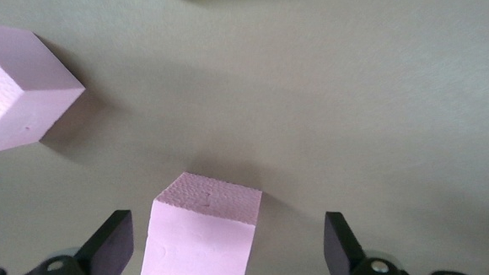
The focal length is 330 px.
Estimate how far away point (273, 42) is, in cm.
22.4
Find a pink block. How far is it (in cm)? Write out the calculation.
Location: (204, 217)
Opposite edges: (148, 233), (249, 254)
Size in pixels = √((249 - 148)² + (254 - 233)²) = 103 px
True size ≈ 5.9 cm
Distance from the camera = focal length × true size / size in pixels = 330 × 5.9 / 103 = 18.9 cm
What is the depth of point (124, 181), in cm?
24.6
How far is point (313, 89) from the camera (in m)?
0.23
